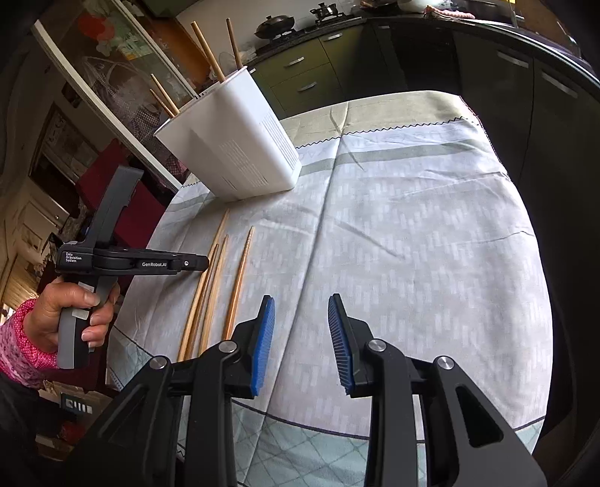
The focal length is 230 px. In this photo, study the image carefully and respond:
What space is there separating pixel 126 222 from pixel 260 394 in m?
1.112

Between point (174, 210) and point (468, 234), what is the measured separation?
1.644 feet

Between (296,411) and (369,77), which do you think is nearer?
(296,411)

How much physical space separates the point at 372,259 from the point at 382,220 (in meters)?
0.041

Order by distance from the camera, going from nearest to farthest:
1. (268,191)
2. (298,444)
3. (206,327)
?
(298,444)
(206,327)
(268,191)

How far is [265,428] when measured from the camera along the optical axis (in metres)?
0.144

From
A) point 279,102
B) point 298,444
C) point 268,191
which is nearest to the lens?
point 298,444

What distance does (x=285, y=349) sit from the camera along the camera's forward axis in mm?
180

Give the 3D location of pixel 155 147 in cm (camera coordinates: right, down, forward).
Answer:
(-65.0, -43.7, 83.5)

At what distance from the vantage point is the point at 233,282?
248mm

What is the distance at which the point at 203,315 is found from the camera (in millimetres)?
241

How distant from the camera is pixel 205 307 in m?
0.246

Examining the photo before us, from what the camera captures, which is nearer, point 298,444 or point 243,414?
point 298,444

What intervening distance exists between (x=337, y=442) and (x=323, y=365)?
0.065 metres

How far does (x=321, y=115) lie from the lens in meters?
0.374

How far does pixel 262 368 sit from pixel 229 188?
0.903 feet

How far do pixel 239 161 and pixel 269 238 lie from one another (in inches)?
3.92

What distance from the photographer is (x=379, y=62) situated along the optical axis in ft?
3.994

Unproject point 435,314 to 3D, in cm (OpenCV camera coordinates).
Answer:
(9.9, 5.1, 14.2)

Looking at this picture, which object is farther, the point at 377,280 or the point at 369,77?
the point at 369,77

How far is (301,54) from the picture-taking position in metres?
1.178

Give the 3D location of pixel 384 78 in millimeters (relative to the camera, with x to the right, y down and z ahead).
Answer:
(638, -1245, 1335)

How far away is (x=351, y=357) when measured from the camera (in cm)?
7.5
